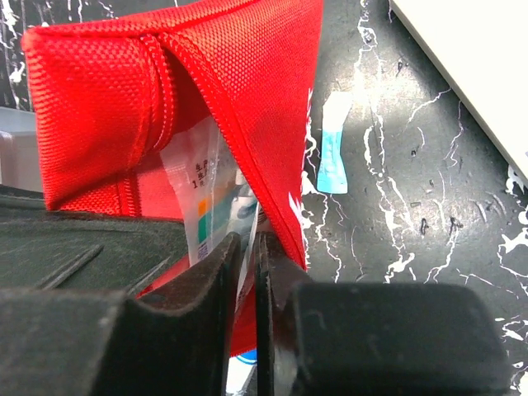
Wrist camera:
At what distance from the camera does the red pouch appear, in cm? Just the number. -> 8.3
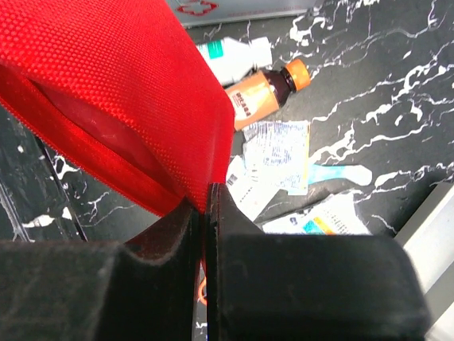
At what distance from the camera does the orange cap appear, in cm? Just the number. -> 30.2
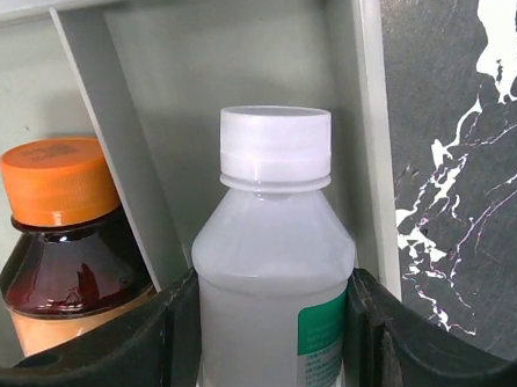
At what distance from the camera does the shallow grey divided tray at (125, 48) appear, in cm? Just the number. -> 13.4
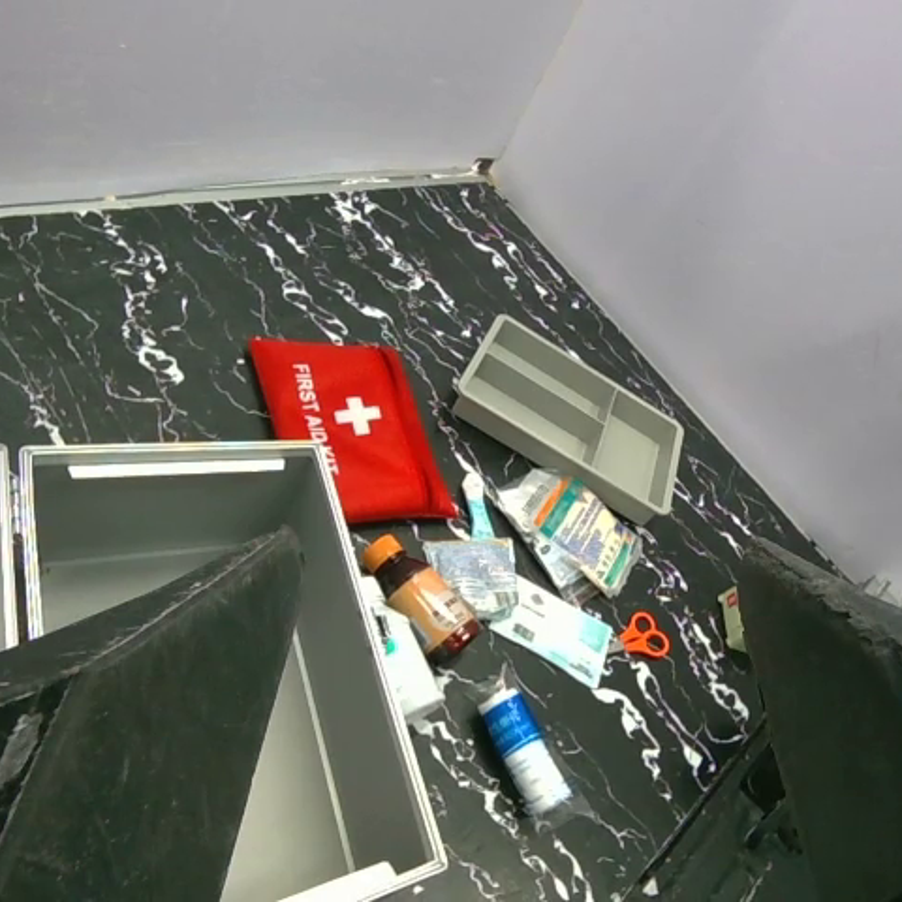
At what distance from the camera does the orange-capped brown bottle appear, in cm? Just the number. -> 51.7
